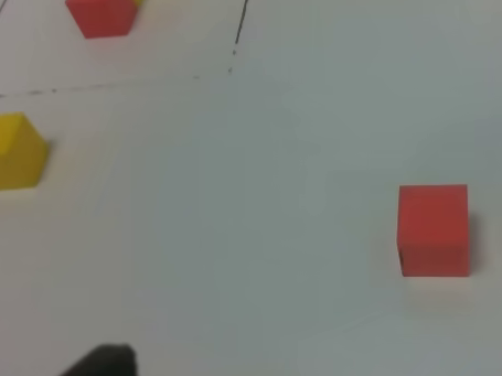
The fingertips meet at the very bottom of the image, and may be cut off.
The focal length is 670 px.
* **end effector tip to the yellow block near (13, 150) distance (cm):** 43.0
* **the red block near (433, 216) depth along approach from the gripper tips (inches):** 9.7
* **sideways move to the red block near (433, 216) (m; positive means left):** -0.060
